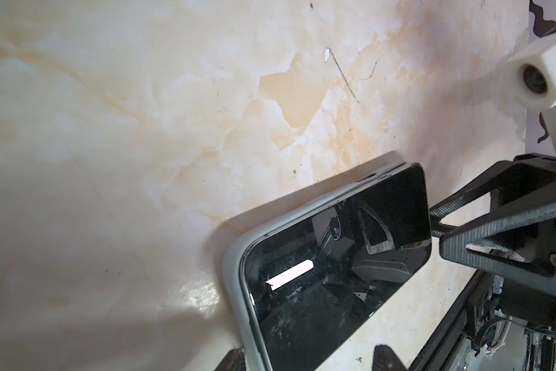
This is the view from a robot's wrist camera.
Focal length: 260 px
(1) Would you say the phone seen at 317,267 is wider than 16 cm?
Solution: no
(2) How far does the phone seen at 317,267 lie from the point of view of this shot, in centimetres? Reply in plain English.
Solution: The z-distance from the camera to the phone seen at 317,267 is 12.3 cm.
